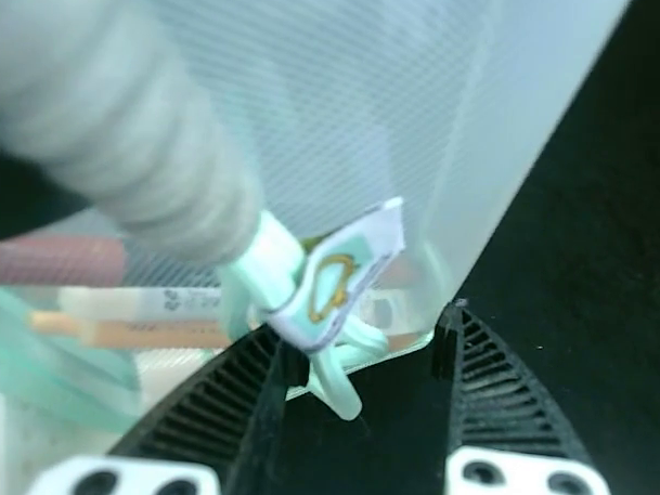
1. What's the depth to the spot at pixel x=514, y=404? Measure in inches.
3.9 inches.
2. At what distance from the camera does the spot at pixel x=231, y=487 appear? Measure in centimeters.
7.9 centimeters.
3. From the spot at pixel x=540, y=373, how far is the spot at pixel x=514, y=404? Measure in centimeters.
13.2 centimeters.
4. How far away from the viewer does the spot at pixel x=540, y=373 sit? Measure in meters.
0.216 meters.
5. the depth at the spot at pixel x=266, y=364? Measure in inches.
4.4 inches.
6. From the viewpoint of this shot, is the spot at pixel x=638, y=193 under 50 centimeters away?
Yes.
